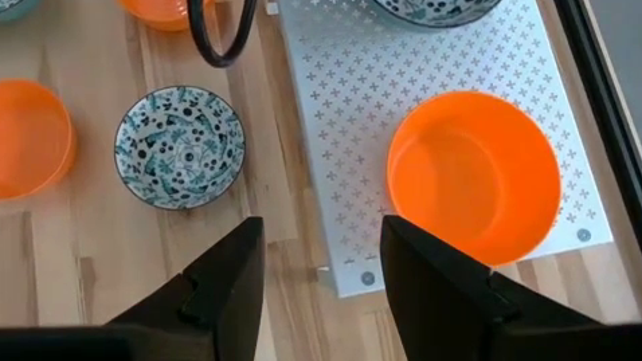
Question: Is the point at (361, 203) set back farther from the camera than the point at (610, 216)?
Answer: No.

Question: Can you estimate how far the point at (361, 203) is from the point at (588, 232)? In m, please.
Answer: Approx. 0.176 m.

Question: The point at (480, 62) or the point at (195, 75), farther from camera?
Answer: The point at (195, 75).

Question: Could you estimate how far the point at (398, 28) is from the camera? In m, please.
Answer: Approx. 0.358 m.

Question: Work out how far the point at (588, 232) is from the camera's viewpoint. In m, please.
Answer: Approx. 0.350 m.

